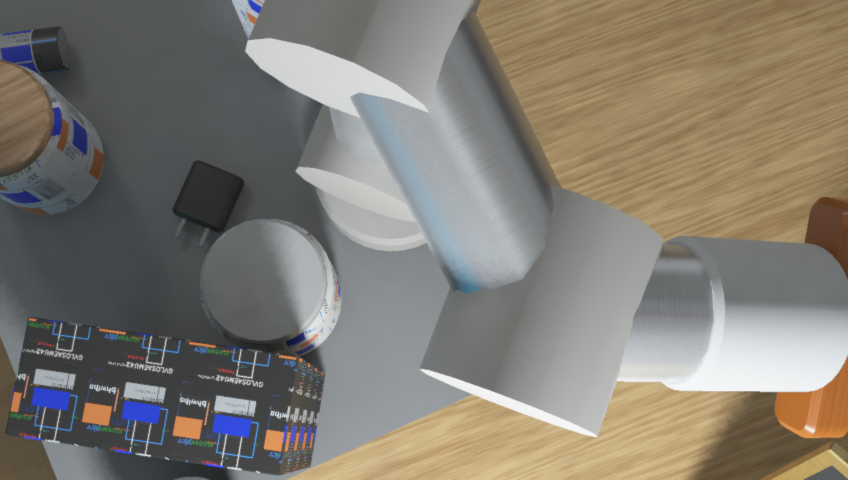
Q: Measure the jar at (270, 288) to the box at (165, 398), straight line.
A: about 12.5 cm
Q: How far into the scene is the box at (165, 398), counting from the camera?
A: about 67.0 cm
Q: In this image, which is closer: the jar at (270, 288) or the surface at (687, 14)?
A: the jar at (270, 288)
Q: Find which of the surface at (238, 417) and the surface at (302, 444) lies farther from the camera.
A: the surface at (302, 444)
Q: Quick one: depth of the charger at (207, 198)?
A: about 87.5 cm
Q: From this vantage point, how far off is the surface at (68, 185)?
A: about 84.2 cm
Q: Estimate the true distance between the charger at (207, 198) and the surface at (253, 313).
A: about 14.0 cm
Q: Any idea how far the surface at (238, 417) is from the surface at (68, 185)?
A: about 26.5 cm
